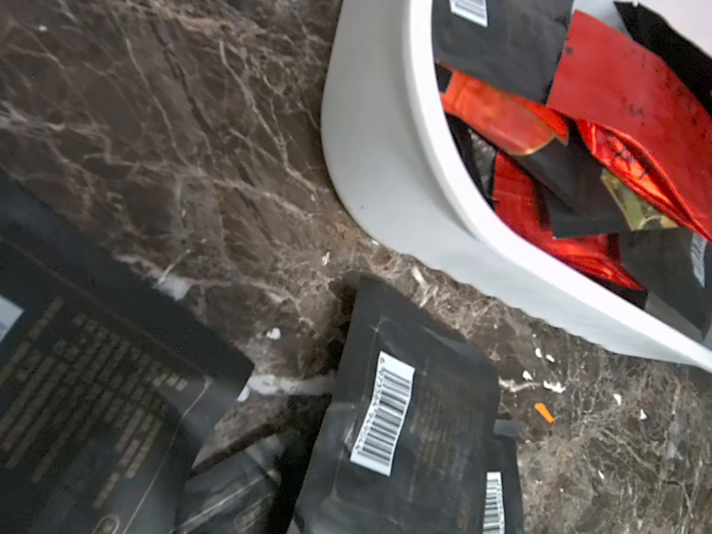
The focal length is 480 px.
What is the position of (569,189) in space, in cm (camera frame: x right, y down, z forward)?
(8.0, -2.7, 18.6)

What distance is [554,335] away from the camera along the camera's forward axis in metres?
0.24

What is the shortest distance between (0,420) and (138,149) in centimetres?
7.3

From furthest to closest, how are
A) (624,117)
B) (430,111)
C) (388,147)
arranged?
(624,117) > (388,147) > (430,111)

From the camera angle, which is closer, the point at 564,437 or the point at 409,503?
the point at 409,503

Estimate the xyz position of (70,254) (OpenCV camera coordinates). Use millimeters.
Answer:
(-73, -3, 118)

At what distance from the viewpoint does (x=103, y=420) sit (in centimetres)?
11.7

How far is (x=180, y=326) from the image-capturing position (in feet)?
0.44

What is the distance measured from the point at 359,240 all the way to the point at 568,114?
8.9cm

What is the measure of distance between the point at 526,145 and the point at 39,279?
159 millimetres

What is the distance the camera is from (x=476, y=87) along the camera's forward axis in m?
0.17

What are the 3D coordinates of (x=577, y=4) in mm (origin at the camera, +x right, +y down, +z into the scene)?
(106, -117, 240)

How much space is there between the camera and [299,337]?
0.16m

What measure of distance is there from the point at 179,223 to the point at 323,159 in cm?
5.5

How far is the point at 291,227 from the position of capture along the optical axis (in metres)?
0.16

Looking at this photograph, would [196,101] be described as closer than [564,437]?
Yes

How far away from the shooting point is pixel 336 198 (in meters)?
0.17

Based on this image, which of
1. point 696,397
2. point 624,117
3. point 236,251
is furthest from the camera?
point 696,397

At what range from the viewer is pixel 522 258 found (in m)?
0.12

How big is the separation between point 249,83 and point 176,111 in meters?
0.03

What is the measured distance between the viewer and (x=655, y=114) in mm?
192

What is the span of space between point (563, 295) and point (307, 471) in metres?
0.10
